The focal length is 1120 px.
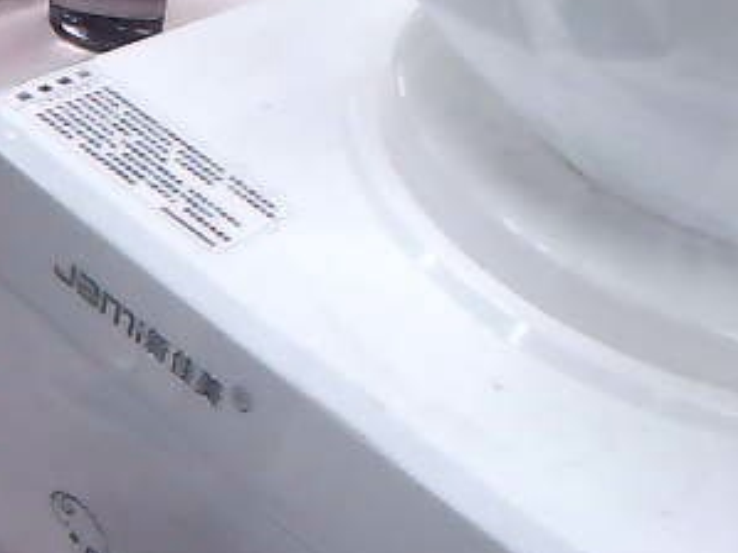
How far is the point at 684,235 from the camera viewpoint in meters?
0.275

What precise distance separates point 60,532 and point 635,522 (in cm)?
18.1

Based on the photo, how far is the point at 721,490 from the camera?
24.8 centimetres

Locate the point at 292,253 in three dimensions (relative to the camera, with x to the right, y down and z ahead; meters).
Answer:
(-0.019, -0.006, 0.280)

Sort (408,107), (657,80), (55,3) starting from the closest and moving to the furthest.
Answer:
(657,80), (408,107), (55,3)

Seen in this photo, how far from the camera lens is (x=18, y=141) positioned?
294mm

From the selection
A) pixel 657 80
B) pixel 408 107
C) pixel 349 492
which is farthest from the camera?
pixel 408 107

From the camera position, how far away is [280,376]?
0.256 meters

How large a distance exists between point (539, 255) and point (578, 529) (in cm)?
7.0

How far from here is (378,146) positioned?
0.318 m

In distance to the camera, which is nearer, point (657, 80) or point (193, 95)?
point (657, 80)

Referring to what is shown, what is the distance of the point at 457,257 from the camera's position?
0.286m

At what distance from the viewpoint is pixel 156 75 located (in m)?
0.325

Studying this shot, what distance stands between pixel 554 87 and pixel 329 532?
113 millimetres

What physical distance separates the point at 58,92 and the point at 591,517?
179 mm

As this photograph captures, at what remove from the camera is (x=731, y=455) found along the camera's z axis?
257mm

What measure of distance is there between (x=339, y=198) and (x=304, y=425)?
69mm

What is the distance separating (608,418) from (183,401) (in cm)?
10.2

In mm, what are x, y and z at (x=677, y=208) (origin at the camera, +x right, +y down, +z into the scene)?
(72, -16, 259)

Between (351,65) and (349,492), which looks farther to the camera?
(351,65)

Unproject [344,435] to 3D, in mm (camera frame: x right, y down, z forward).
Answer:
(-5, 34, 249)

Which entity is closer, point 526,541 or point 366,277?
point 526,541

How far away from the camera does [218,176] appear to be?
297 millimetres
